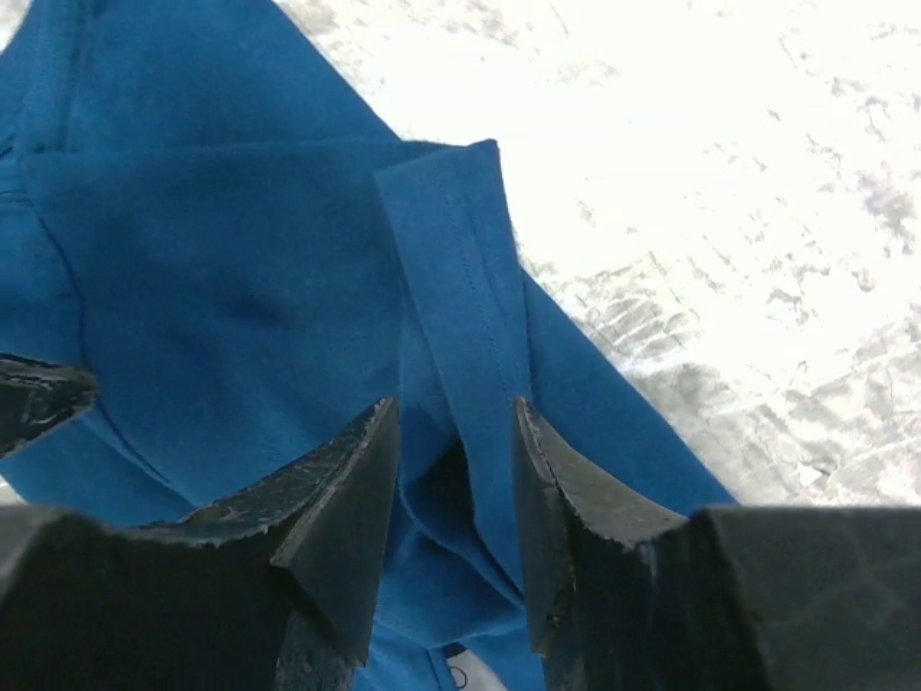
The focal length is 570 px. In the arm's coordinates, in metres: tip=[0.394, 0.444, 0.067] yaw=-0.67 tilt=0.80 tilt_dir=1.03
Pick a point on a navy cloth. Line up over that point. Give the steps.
Navy cloth: pixel (261, 265)
Spot straight below the gripper: (461, 401)
Offset right in the picture ≈ -0.070 m
Offset up in the picture ≈ 0.040 m
Picture right, in the arm's axes = (cos(yaw), sin(yaw)) = (cos(-0.67), sin(-0.67)) = (0.784, -0.621)
Picture up, in the arm's axes = (-sin(yaw), cos(yaw)) = (0.621, 0.784)
Move = offset right × picture right + offset up × picture up = -0.070 × (0.784, -0.621) + 0.040 × (0.621, 0.784) = (-0.030, 0.075) m
Target = tip + move = (0.394, 0.444) + (-0.030, 0.075) = (0.364, 0.519) m
Distance to move = √((-0.030)² + 0.075²) = 0.081 m
Already lined up (within 0.02 m)? 0.081 ≥ 0.02, so no
